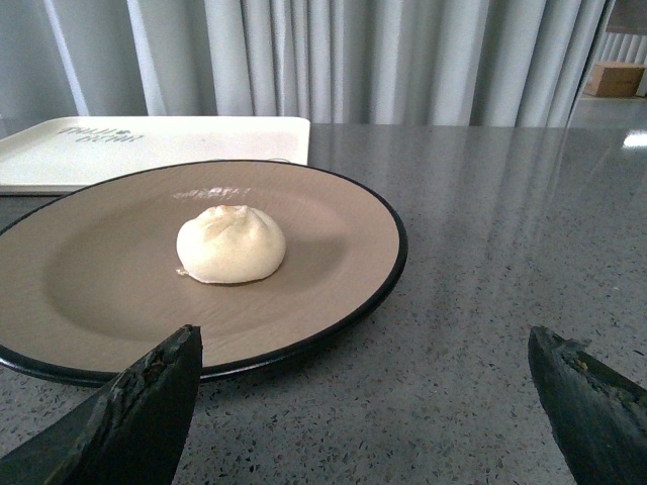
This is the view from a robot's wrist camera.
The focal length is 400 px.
Input: Would shoving the plate at x=93, y=290 leftward bring it closer to the middle of the picture?
Output: no
Input: To push the plate at x=93, y=290 off the farther of the photo's left and right edges, which side of it do I poke, right or left?
Output: left
